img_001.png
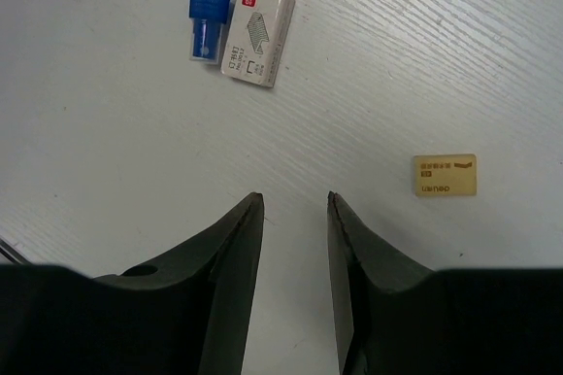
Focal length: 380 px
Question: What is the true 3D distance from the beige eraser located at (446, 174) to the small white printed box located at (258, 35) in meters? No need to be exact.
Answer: Around 0.13 metres.

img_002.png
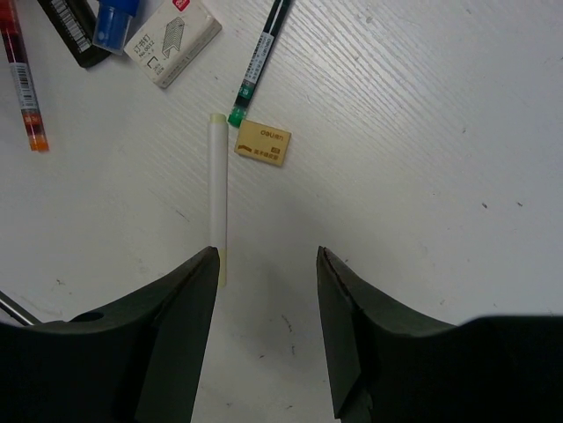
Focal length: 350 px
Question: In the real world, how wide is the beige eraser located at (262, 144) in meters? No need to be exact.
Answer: Around 0.02 metres.

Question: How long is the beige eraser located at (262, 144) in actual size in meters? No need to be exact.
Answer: Around 0.03 metres.

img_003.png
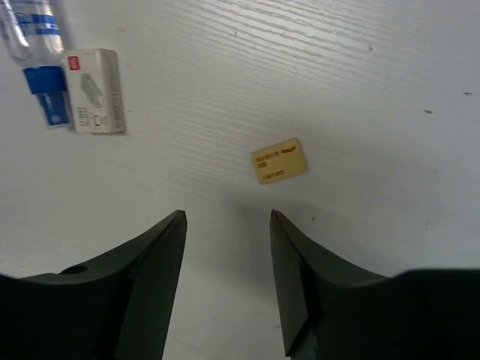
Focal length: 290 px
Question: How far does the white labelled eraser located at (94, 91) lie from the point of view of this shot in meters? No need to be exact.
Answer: Around 0.20 metres.

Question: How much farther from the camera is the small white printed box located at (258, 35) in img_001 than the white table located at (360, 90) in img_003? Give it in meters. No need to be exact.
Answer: 0.04 metres.

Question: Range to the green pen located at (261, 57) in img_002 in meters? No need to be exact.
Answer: Around 0.21 metres.

